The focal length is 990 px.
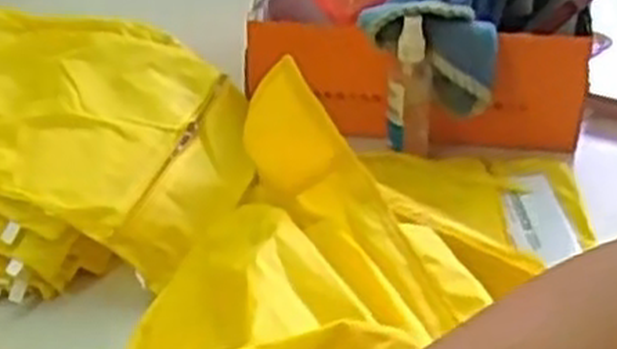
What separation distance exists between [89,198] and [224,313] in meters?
0.176

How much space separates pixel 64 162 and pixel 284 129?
0.198m

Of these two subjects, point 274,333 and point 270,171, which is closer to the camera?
point 274,333

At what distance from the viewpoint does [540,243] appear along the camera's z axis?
84.8 centimetres

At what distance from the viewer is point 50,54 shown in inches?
38.94

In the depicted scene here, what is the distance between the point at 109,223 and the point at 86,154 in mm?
87

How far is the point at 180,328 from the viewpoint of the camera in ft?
2.159

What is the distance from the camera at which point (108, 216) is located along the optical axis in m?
0.761

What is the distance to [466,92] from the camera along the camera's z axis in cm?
93.5

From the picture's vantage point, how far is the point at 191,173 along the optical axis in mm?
822

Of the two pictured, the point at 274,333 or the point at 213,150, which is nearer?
the point at 274,333

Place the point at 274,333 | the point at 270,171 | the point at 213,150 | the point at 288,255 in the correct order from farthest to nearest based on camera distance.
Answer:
1. the point at 213,150
2. the point at 270,171
3. the point at 288,255
4. the point at 274,333

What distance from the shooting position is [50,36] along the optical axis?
101.4 centimetres

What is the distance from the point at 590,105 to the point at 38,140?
54.1 cm

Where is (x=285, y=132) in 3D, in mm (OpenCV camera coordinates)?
(-17, -31, 732)

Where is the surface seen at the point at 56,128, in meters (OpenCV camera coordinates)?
(-0.220, -0.040, 0.844)

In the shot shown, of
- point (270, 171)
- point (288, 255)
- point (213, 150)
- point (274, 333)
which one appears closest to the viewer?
point (274, 333)

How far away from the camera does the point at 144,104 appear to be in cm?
88.4

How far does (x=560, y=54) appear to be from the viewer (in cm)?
95.4

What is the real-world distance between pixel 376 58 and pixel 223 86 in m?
0.146

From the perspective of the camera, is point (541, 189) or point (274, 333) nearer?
point (274, 333)

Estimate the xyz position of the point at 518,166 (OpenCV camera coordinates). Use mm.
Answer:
(189, -7, 947)

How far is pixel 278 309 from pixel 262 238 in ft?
0.324
